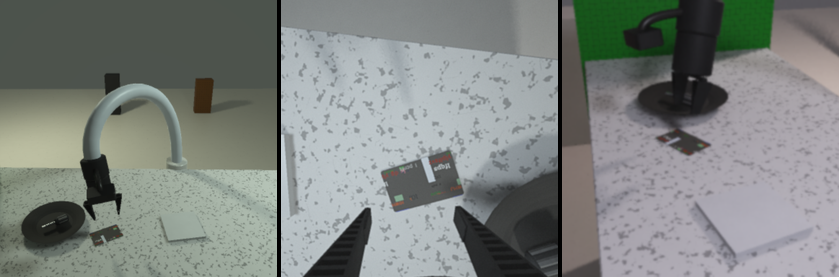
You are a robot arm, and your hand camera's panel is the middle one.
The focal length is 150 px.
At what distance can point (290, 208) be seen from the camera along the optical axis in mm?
168

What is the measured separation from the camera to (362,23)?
2.845 ft

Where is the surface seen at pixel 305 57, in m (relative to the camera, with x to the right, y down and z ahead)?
(-0.138, -0.095, 0.169)

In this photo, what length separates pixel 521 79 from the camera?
0.168 meters

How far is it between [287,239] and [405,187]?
0.186m

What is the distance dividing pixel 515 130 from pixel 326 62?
0.739 feet

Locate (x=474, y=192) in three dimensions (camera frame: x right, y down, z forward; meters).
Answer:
(0.061, 0.063, 0.171)

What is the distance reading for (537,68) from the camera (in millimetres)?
167

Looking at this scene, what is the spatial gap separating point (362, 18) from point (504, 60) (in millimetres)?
1014

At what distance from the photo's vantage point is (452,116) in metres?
0.169

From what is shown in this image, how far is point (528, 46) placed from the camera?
2.836ft

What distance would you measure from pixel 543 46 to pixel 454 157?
40.22 inches

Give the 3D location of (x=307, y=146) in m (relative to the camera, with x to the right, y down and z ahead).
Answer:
(-0.145, 0.012, 0.172)

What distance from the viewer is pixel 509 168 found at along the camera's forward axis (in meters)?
0.170

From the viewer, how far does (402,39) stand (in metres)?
0.868

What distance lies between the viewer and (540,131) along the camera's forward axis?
0.554 feet

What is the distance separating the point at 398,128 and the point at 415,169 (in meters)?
0.051
